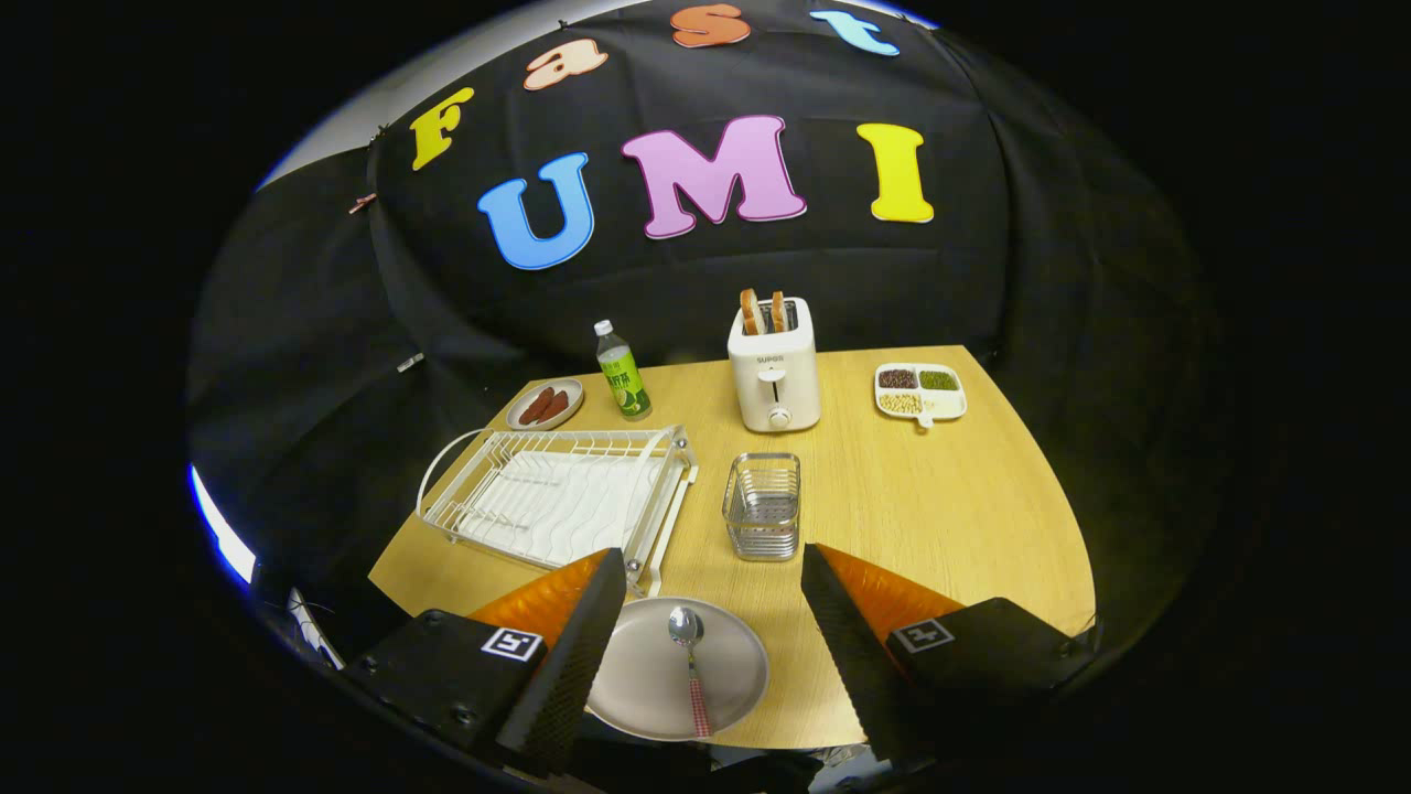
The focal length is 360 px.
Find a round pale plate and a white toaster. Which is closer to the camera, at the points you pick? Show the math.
Round pale plate: pixel (566, 384), depth ≈ 84.0 cm
White toaster: pixel (772, 356), depth ≈ 46.0 cm
Comparison: 46.0 < 84.0
Closer to the camera: white toaster
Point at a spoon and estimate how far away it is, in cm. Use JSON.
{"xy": [684, 624], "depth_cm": 28.2}
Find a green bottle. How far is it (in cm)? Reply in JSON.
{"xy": [614, 354], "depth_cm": 58.9}
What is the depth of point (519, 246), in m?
0.737
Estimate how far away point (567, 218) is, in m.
0.687
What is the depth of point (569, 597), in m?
0.095
